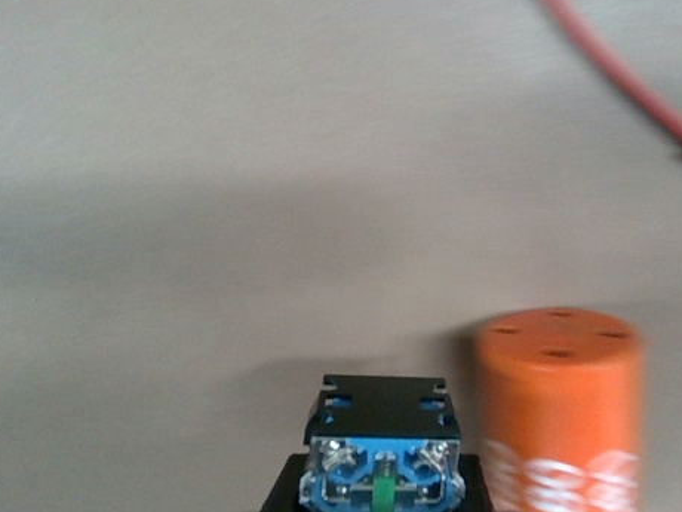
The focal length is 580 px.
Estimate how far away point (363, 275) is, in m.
0.177
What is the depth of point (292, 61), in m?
0.158
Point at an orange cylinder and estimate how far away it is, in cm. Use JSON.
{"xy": [562, 419], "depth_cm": 15.2}
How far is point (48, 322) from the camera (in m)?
0.169
